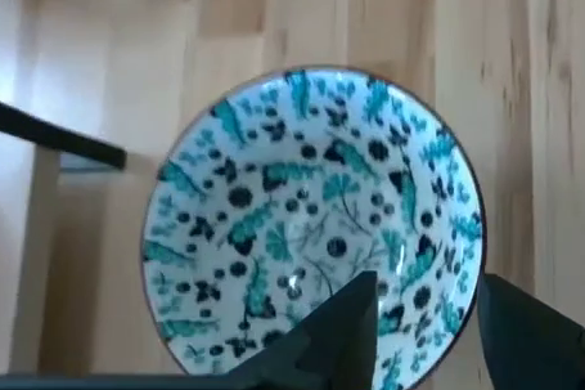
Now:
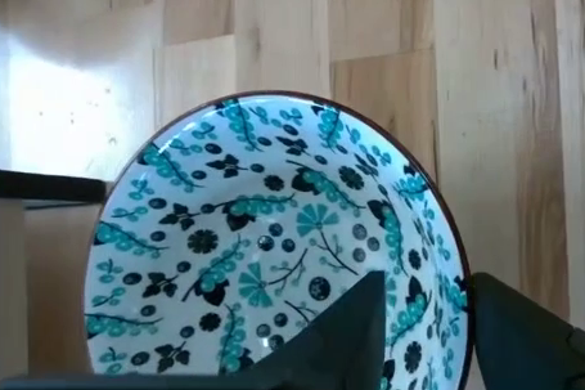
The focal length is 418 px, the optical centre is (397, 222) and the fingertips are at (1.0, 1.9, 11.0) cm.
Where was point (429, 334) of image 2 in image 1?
[438, 276]
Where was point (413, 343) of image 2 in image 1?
[422, 287]
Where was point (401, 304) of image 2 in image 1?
[411, 258]
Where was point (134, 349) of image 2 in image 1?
[179, 278]
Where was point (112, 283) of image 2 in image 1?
[168, 218]
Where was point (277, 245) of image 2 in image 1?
[302, 208]
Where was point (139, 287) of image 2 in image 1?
[187, 226]
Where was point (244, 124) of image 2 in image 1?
[303, 93]
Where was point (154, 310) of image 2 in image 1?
[196, 249]
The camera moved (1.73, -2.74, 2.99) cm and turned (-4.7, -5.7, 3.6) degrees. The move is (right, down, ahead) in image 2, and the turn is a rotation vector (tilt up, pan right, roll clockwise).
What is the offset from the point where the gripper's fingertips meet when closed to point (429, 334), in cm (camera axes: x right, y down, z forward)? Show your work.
Same point in image 1: (438, 276)
Lens distortion: small
Corrected for the turn = (438, 276) rotated by (4.7, 5.7, -3.6) degrees = (482, 238)
Shift in y = 238 − 334 = -96 px
Pixels from centre = 238 − 222 = 16 px
Depth = (focal length × move down − pixels from centre × move ahead) / shift = (418 × (-2.74) − 16 × 2.99) / (-96) = (-1145.32 − 47.84) / (-96) = -1193.16 / (-96) = 12.4 cm
Right of the camera = (x − centre x) × depth / focal length = (429 − 397) × 12.4 / 418 = 0.9 cm
Down from the camera = (y − centre y) × depth / focal length = (334 − 222) × 12.4 / 418 = 3.3 cm
Offset = (right, down, depth) − fingertips = (0.9, 3.3, 12.4) − (1.0, 1.9, 11.0) = (-0.1, 1.4, 1.4) cm
Would closing now pinch that exact spot? no
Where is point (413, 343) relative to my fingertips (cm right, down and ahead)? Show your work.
Same point in image 1: (422, 287)
Lens distortion: small
Corrected for the turn = (422, 287) rotated by (4.7, 5.7, -3.6) degrees = (467, 250)
Shift in y = 250 − 343 = -93 px
Pixels from centre = 250 − 222 = 28 px
Depth = (focal length × move down − pixels from centre × move ahead) / shift = (418 × (-2.74) − 28 × 2.99) / (-93) = (-1145.32 − 83.72) / (-93) = -1229.04 / (-93) = 13.2 cm
Right of the camera = (x − centre x) × depth / focal length = (413 − 397) × 13.2 / 418 = 0.5 cm
Down from the camera = (y − centre y) × depth / focal length = (343 − 222) × 13.2 / 418 = 3.8 cm
Offset = (right, down, depth) − fingertips = (0.5, 3.8, 13.2) − (1.0, 1.9, 11.0) = (-0.5, 1.9, 2.2) cm
Would closing now pinch that exact spot? no
